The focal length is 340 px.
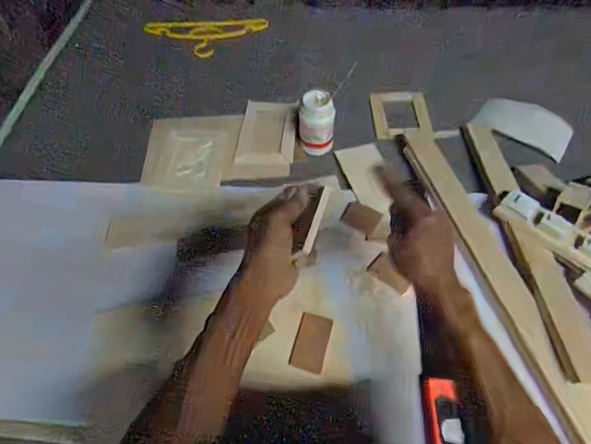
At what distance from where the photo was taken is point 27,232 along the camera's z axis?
1.568ft

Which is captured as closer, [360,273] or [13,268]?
[13,268]

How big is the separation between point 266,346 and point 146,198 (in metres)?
0.35

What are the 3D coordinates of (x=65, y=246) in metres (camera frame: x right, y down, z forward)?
(-0.357, 0.037, 0.535)

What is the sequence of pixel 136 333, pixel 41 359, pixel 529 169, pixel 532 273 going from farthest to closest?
pixel 529 169 → pixel 136 333 → pixel 532 273 → pixel 41 359

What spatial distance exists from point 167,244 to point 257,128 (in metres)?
0.34

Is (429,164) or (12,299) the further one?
(429,164)

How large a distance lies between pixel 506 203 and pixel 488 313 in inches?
8.42

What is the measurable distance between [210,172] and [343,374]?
18.58 inches

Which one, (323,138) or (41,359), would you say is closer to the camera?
(41,359)

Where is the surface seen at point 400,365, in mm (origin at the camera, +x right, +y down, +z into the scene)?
(167, 227, 548)

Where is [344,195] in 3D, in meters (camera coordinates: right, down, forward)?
(0.101, -0.055, 0.708)

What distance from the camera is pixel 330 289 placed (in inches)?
24.01

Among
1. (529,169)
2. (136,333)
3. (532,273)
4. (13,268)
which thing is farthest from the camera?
(529,169)

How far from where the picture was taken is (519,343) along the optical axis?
54.6 cm

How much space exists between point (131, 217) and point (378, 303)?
468mm

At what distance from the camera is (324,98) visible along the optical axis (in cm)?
73.7

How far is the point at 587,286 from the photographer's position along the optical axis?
0.58 m

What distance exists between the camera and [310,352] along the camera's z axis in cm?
56.1

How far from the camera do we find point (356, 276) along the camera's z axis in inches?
24.75

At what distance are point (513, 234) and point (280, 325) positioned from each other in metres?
0.46

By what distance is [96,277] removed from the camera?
0.59 m

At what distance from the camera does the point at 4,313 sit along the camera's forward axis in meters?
0.47
